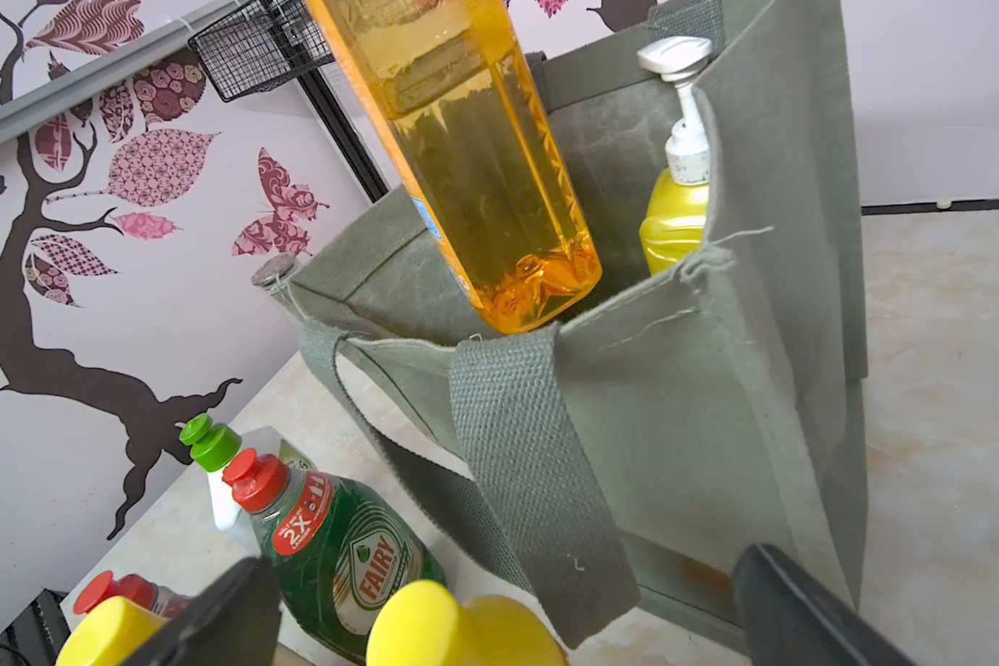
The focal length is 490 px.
In the eye-in-hand camera, how far vertically is the tall orange pump bottle @ (470, 134) from the gripper's approach line? In mm, please. Tell me briefly.
Target offset 56 millimetres up.
Say whether the tall orange pump bottle @ (470, 134) is left of the gripper. Yes or no?
yes
